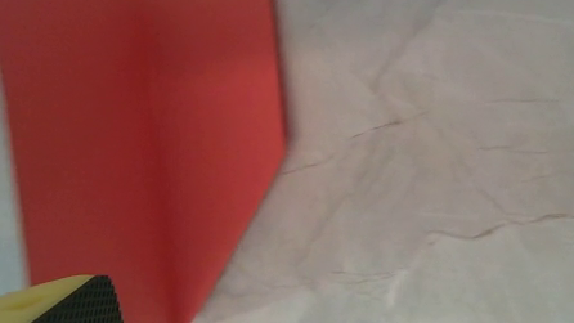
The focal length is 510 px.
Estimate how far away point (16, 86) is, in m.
0.21
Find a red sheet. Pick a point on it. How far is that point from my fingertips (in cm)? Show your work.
Where the fingertips would meet: at (362, 299), depth ≈ 9.3 cm
Red sheet: at (144, 101), depth ≈ 27.0 cm
Ahead = object depth − fingertip depth = 27.0 − 9.3 = 17.7 cm
Right of the fingertips ≈ -11.4 cm
Down from the fingertips ≈ -3.9 cm
Total distance = √(ahead² + right² + down²) = √(17.7² + (-11.4)² + (-3.9)²) = 21.4 cm
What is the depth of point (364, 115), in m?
0.21
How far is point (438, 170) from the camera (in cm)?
19.5
